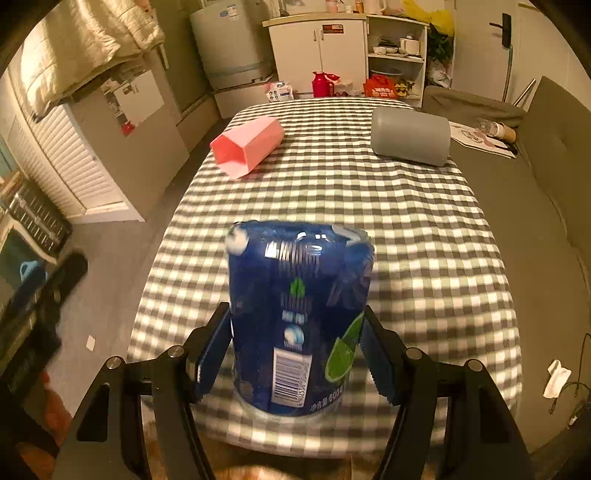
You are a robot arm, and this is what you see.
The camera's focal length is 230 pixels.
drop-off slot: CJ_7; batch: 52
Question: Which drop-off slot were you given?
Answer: CJ_7

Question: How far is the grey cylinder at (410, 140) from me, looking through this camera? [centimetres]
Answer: 23.5 centimeters

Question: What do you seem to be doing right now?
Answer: You seem to be gripping a blue plastic-wrapped package to pick it up or move it.

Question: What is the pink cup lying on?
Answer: The pink cup is lying on the table with the black and white checkered cloth.

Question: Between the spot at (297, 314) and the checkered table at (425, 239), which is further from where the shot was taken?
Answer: The checkered table

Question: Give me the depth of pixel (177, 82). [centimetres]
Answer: 115.2 centimeters

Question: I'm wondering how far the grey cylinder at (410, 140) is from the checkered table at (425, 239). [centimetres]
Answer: 13.1 centimeters

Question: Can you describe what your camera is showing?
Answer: A black gripper is around a blue package with a barcode, in front of a checkered table holding a pink cup and a grey cylinder, with a sofa on the right and white cabinets at the back.

